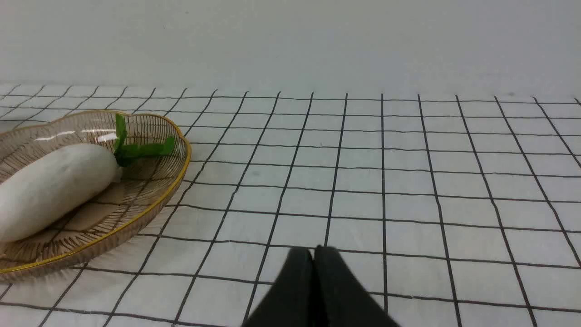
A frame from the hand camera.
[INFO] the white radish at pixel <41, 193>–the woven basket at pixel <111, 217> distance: 60 mm
